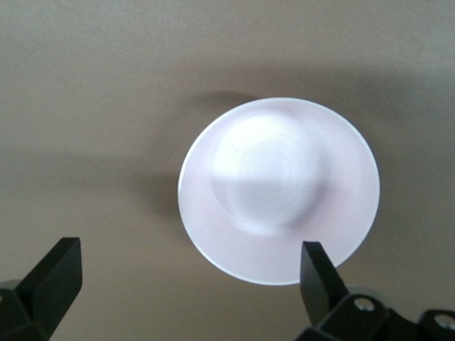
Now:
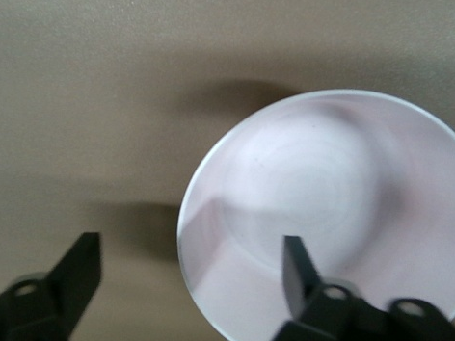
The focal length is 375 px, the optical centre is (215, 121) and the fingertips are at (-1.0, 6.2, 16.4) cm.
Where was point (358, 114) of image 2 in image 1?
[301, 114]
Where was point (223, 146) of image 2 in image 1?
[207, 135]
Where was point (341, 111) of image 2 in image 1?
[290, 111]
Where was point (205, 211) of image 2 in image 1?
[197, 180]
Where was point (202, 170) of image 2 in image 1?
[193, 150]
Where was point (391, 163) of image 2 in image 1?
[325, 151]
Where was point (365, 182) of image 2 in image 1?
[309, 162]
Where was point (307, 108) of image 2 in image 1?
[266, 109]
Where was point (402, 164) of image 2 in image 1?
[331, 153]
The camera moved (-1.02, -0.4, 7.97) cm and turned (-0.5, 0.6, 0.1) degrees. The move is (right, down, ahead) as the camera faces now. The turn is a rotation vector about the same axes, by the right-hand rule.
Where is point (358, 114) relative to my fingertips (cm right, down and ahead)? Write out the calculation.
In image 1: (301, 114)
Lens distortion: small
Without the rotation = (301, 114) rotated by (0.5, -0.6, -0.1) degrees = (297, 111)
Shift in x = 297 - 358 = -61 px
Pixels from centre = 297 - 215 = 82 px
Depth = (focal length * move right - pixels from centre * move ahead) / shift = (375 * (-1.02) - 82 * 7.97) / (-61) = (-382.5 - 653.54) / (-61) = -1036.04 / (-61) = 17.0 cm
Right of the camera = (x - centre x) * depth / focal length = (358 - 215) * 17.0 / 375 = 6.5 cm
Down from the camera = (y - centre y) * depth / focal length = (114 - 121) * 17.0 / 375 = -0.3 cm
From the fingertips = (right, down, depth) - fingertips = (6.5, -0.3, 17.0) - (-1.0, 6.2, 16.4) = (7.5, -6.5, 0.6) cm
Between the fingers? no
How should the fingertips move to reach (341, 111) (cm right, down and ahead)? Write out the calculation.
In image 1: (290, 111)
Lens distortion: small
Without the rotation = (290, 111) rotated by (0.5, -0.6, -0.1) degrees = (286, 108)
Shift in x = 286 - 341 = -55 px
Pixels from centre = 286 - 215 = 71 px
Depth = (focal length * move right - pixels from centre * move ahead) / shift = (375 * (-1.02) - 71 * 7.97) / (-55) = (-382.5 - 565.87) / (-55) = -948.37 / (-55) = 17.2 cm
Right of the camera = (x - centre x) * depth / focal length = (341 - 215) * 17.2 / 375 = 5.8 cm
Down from the camera = (y - centre y) * depth / focal length = (111 - 121) * 17.2 / 375 = -0.5 cm
From the fingertips = (right, down, depth) - fingertips = (5.8, -0.5, 17.2) - (-1.0, 6.2, 16.4) = (6.8, -6.7, 0.8) cm
Between the fingers? no
